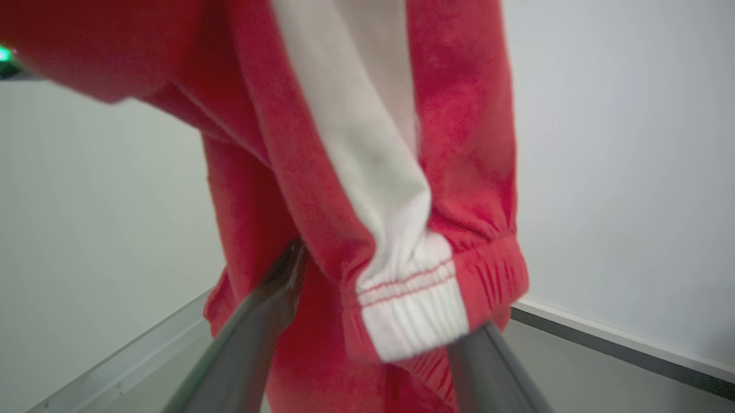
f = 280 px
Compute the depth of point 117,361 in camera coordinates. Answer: 55.9 centimetres.
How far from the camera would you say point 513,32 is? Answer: 39.4 centimetres.
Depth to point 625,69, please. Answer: 33.7 centimetres.
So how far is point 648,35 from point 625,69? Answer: 4.0 centimetres.
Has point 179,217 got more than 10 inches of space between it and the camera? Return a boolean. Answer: True
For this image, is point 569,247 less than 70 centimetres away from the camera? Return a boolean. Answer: True
